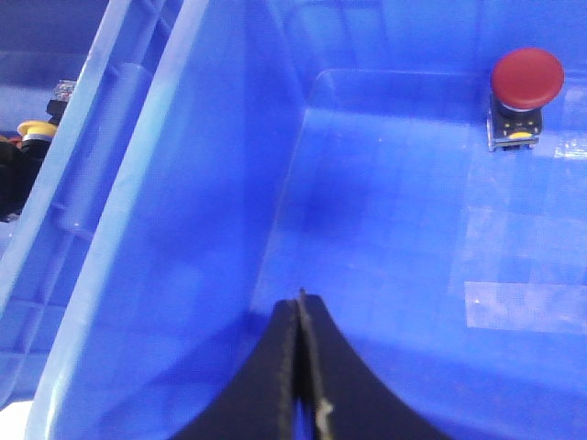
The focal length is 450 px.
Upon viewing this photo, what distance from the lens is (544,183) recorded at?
318 millimetres

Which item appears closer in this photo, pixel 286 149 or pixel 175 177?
pixel 175 177

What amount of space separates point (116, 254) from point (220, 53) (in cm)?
13.1

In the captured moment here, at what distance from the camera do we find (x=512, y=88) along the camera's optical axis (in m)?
0.268

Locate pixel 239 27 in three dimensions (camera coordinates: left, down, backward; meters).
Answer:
(0.031, -0.112, -0.279)

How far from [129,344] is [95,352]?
0.022 meters

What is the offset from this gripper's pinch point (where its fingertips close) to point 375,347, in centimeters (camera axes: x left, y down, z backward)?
(-5.6, 6.4, -19.8)

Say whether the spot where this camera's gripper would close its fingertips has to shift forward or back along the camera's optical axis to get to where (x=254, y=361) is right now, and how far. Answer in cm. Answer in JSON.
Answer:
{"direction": "back", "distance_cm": 3.3}

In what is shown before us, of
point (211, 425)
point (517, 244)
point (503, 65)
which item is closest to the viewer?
point (211, 425)

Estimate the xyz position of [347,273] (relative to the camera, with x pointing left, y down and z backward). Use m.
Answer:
(-0.042, 0.048, -0.338)

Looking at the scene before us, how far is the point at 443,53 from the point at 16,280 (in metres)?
0.316

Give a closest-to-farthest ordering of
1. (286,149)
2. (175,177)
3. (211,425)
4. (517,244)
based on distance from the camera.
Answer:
(211,425) < (175,177) < (517,244) < (286,149)

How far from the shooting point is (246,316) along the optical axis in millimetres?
342

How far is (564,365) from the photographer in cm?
28.1

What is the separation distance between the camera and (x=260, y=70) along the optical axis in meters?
0.311

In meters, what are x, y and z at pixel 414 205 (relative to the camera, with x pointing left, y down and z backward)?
(-0.093, -0.003, -0.341)

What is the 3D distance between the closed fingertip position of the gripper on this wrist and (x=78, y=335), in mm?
129

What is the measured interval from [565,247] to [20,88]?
557 mm

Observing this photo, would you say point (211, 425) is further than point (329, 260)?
No

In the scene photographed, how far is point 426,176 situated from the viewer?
0.345 meters

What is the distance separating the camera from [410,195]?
0.344 metres

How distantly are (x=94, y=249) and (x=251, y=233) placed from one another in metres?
0.136

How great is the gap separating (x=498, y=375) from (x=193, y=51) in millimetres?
268

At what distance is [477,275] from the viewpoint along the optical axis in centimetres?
31.2

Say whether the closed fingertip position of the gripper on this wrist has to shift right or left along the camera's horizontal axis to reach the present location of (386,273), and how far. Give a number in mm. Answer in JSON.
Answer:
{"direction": "right", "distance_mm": 67}

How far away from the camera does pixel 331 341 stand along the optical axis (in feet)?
0.294
